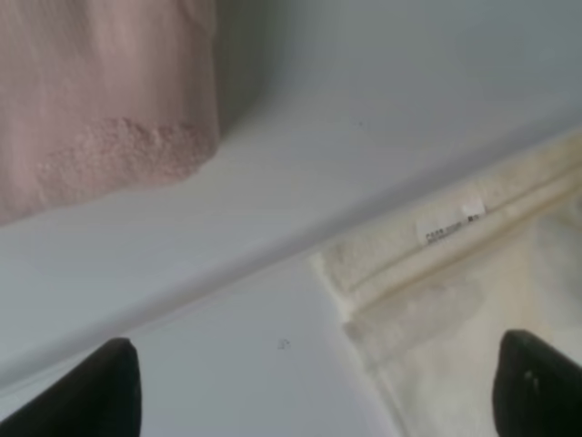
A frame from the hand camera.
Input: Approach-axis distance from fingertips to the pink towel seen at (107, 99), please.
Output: about 4.9 centimetres
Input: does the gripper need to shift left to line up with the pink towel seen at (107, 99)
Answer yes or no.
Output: yes
